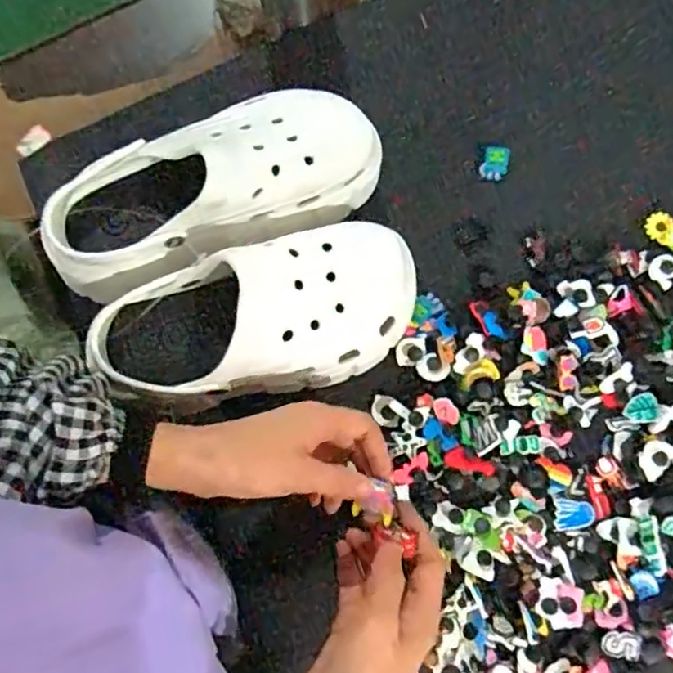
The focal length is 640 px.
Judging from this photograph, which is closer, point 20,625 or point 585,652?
point 20,625

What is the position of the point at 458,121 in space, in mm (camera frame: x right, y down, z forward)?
(105, -186, 554)

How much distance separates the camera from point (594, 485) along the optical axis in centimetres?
48.4

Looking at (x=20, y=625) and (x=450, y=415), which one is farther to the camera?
(x=450, y=415)

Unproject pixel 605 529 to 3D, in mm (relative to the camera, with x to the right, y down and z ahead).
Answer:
(201, 144, 479)

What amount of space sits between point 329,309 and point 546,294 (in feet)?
0.595

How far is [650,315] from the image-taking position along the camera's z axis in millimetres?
507

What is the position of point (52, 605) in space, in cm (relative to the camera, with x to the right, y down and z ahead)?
(-12.2, 11.6, 27.8)

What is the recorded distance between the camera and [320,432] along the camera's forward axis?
411mm

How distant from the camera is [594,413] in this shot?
0.496 m

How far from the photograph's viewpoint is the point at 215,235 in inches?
18.89

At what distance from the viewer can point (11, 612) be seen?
254mm

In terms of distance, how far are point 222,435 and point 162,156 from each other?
21.5cm

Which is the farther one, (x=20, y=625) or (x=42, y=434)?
(x=42, y=434)

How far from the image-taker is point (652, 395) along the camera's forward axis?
0.489 metres

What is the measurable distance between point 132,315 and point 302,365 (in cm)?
12.5

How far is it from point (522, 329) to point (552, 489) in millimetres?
123

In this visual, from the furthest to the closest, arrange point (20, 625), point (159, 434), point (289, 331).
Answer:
point (289, 331)
point (159, 434)
point (20, 625)

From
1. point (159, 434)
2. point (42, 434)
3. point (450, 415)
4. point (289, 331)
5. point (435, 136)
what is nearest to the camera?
point (42, 434)

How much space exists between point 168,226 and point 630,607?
0.423 meters

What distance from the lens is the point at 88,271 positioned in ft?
1.515

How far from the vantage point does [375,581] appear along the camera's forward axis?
40.2cm

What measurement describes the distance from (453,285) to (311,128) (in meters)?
0.167
